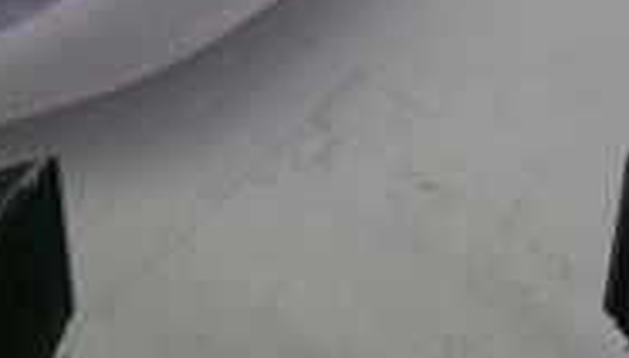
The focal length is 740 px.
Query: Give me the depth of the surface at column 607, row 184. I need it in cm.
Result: Looks like 18.0cm.
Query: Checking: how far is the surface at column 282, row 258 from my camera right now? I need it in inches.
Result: Looks like 6.4in.
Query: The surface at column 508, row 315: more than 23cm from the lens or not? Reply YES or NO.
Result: NO
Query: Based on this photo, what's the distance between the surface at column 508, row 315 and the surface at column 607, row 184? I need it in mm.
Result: About 47mm apart.
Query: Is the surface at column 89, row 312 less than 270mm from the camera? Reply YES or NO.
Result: YES
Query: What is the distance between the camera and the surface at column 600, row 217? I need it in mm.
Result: Its depth is about 173mm.
